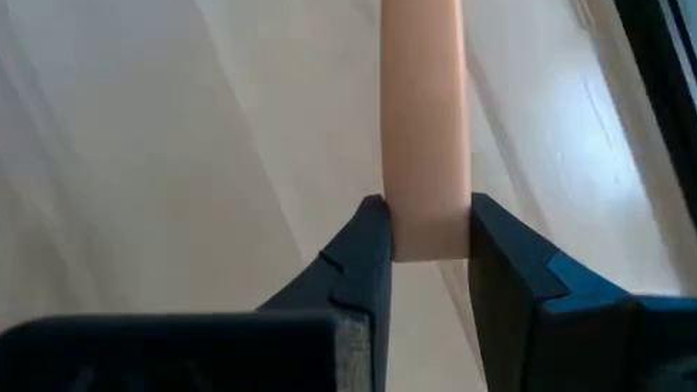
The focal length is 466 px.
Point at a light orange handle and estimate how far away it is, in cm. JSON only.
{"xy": [423, 65], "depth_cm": 8.4}
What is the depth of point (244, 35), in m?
0.142
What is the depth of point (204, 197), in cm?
13.2
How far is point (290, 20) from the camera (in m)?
0.148
